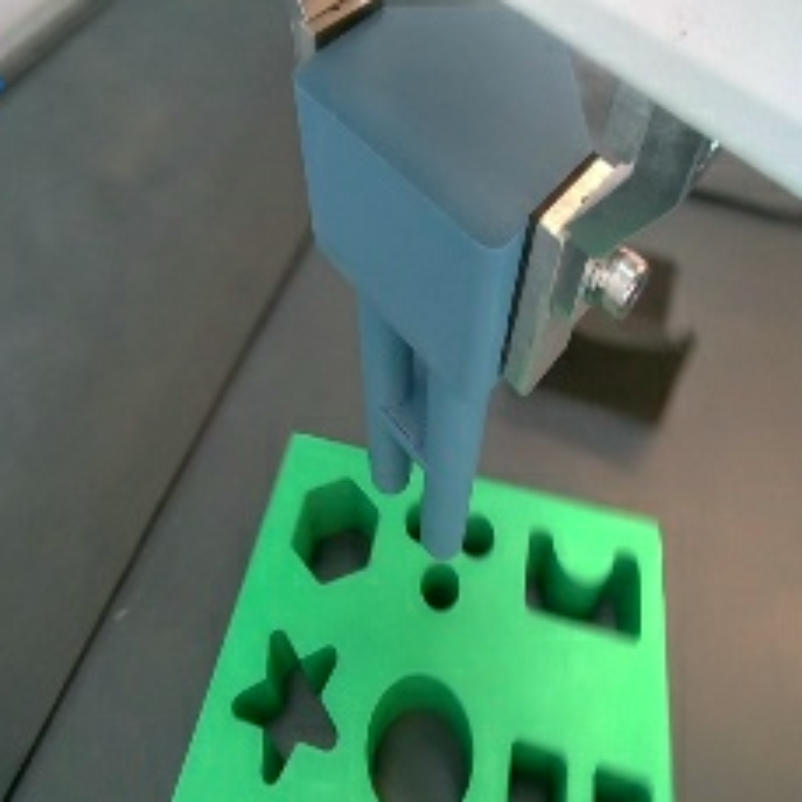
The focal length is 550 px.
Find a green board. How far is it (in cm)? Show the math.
Position in the image: (541, 646)
Opposite edges: (232, 621), (663, 621)
Span in the image = 663 - 232 = 431 px
Real span ≈ 23.4 cm
Distance from the camera = focal length · real span / span in the image = 550 · 23.4 / 431 = 29.9 cm
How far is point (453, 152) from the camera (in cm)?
13.5
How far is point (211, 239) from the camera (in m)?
0.451
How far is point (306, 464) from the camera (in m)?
0.350
